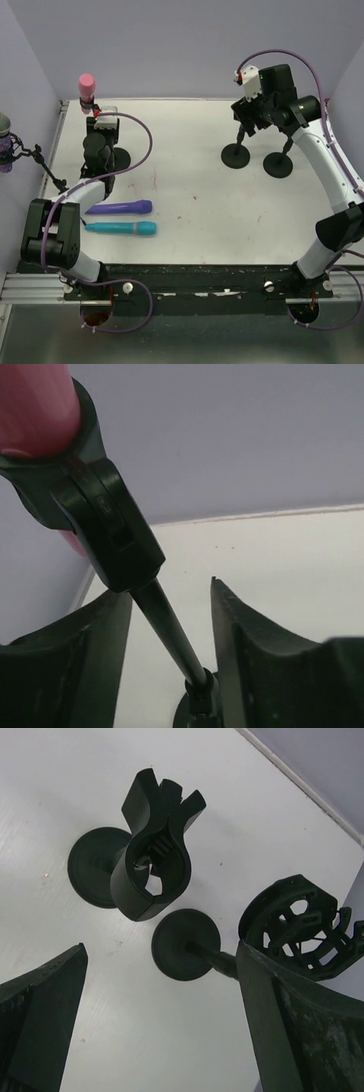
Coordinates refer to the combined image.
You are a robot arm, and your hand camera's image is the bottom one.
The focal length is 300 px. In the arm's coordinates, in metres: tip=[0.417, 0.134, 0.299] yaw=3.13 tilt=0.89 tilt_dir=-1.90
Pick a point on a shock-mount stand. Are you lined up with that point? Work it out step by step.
Shock-mount stand: at (300, 925)
Where the gripper would land if lowered straight down: (97, 918)
Gap right in the image ≈ 0.125 m
Gap up in the image ≈ 0.004 m
Image right, in the arm's axes = (cos(yaw), sin(yaw)) = (cos(3.13), sin(3.13)) = (-1.000, 0.012)
Image up, in the arm's axes = (-sin(yaw), cos(yaw)) = (-0.012, -1.000)
Move = gap right × image right + gap up × image up = 0.125 × (-1.000, 0.012) + 0.004 × (-0.012, -1.000) = (-0.125, -0.003) m
New position = tip + move = (0.417, 0.134) + (-0.125, -0.003) = (0.292, 0.131) m
Length of the move = √((-0.125)² + (-0.003)²) = 0.125 m
Lined up (within 0.02 m)? 0.125 ≥ 0.02, so no
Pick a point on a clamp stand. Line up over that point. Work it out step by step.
Clamp stand: at (152, 858)
Where the gripper would land if lowered straight down: (97, 918)
Gap right in the image ≈ 0.018 m
Gap up in the image ≈ 0.056 m
Image right, in the arm's axes = (cos(yaw), sin(yaw)) = (cos(3.13), sin(3.13)) = (-1.000, 0.012)
Image up, in the arm's axes = (-sin(yaw), cos(yaw)) = (-0.012, -1.000)
Move = gap right × image right + gap up × image up = 0.018 × (-1.000, 0.012) + 0.056 × (-0.012, -1.000) = (-0.019, -0.056) m
New position = tip + move = (0.417, 0.134) + (-0.019, -0.056) = (0.398, 0.078) m
Length of the move = √((-0.019)² + (-0.056)²) = 0.059 m
Lined up before the move (within 0.02 m)? 0.059 ≥ 0.02, so no
